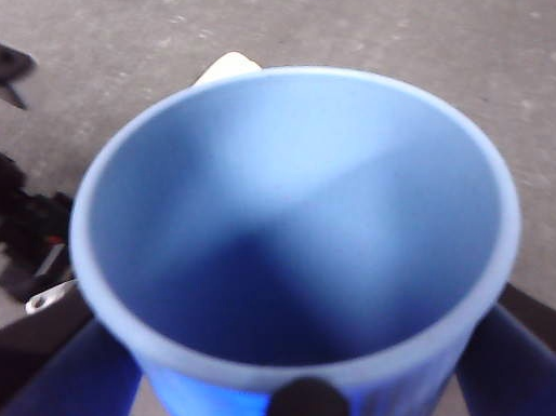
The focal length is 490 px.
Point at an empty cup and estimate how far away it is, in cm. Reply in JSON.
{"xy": [292, 226], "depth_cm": 13.1}
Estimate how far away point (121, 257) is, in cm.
8.9
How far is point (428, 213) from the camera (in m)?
0.105
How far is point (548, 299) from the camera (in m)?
0.356
